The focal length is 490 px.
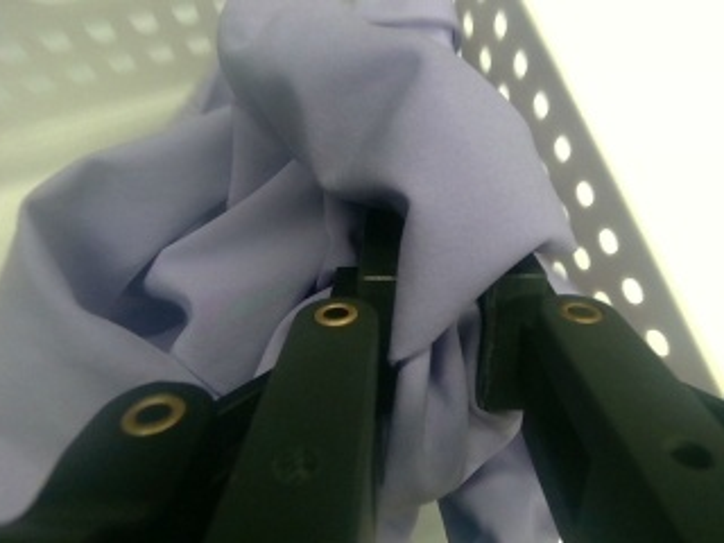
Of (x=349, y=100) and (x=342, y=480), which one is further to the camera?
(x=349, y=100)

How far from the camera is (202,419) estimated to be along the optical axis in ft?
0.208

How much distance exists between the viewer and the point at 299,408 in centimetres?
6.1

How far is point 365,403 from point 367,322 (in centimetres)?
1.9

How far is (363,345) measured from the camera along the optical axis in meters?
0.073

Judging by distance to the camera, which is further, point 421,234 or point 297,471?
point 421,234

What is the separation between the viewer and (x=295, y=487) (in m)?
0.050

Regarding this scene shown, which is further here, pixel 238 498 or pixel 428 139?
pixel 428 139

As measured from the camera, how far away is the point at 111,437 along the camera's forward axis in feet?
0.200

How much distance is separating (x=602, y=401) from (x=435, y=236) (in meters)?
0.040

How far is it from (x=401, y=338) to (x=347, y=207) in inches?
1.32

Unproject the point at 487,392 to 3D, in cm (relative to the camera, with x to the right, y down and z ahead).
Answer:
(2.3, 2.2, 8.9)

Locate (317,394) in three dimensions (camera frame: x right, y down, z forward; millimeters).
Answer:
(-5, 16, 63)

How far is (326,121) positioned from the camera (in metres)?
0.098

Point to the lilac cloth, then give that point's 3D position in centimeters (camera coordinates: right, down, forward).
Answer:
(426, 216), at (1.2, -1.0, 8.8)

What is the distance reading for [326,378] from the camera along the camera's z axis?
0.066 meters

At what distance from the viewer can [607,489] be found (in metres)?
0.056

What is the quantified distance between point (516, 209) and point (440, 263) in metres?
0.018
